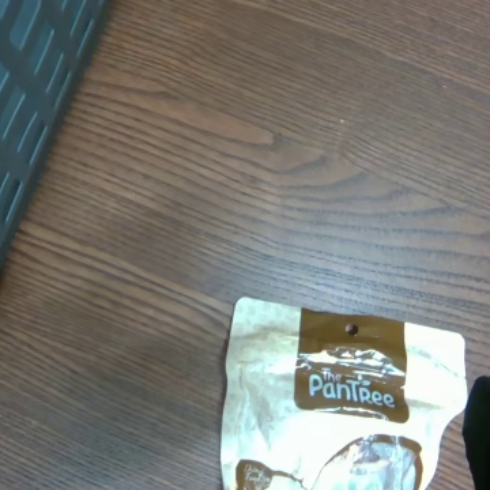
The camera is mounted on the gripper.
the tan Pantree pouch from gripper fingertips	204 mm
